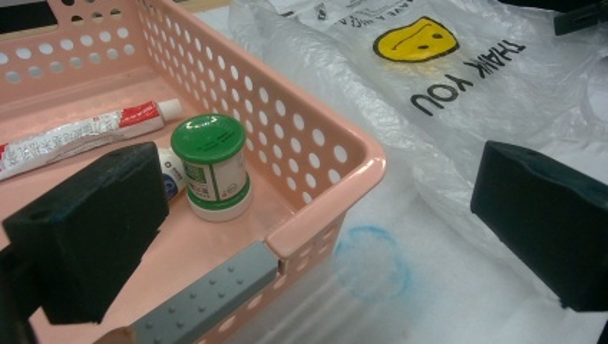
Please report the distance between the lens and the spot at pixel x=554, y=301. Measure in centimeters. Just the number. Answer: 17.8
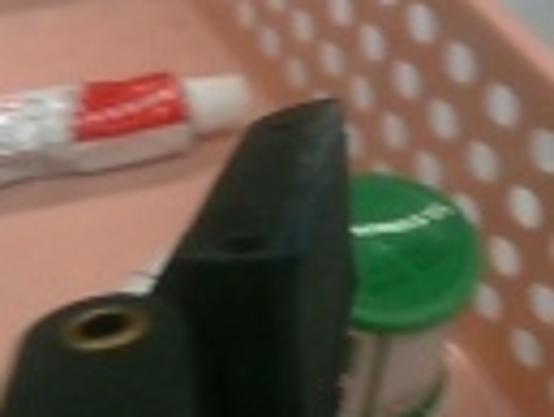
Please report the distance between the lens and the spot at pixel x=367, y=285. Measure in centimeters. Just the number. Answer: 17.2
